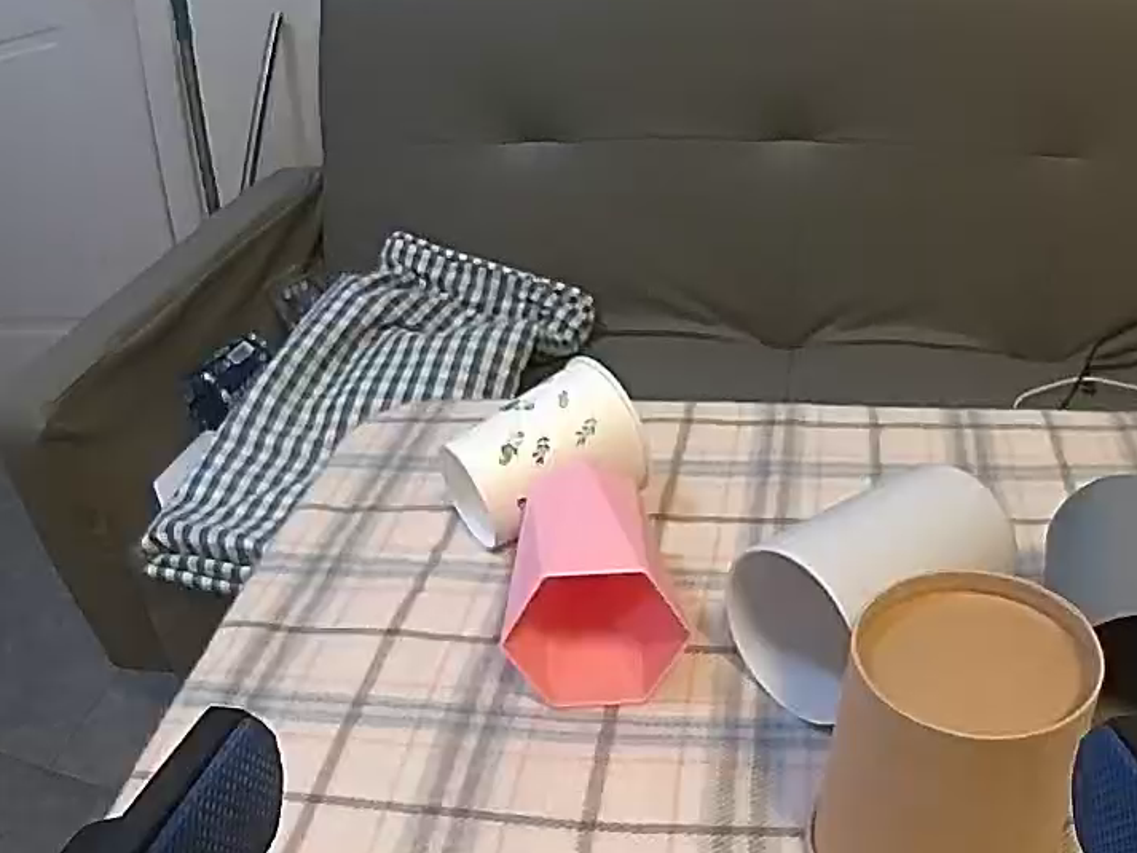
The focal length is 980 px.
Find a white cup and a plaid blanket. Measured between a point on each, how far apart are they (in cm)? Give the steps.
White cup: at (785, 621), depth ≈ 37.5 cm
Plaid blanket: at (439, 326), depth ≈ 101.1 cm
Gap across the image ≈ 34.8 cm
Depth gap = 101.1 − 37.5 = 63.6 cm
Total distance = √(gap across the image² + depth gap²) = √(34.8² + 63.6²) = 72.5 cm
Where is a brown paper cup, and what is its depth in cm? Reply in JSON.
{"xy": [970, 692], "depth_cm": 25.8}
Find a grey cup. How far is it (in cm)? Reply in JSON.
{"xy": [1121, 542], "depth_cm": 34.1}
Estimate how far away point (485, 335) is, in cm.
99.5
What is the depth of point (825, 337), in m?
1.11
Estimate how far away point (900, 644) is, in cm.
27.6
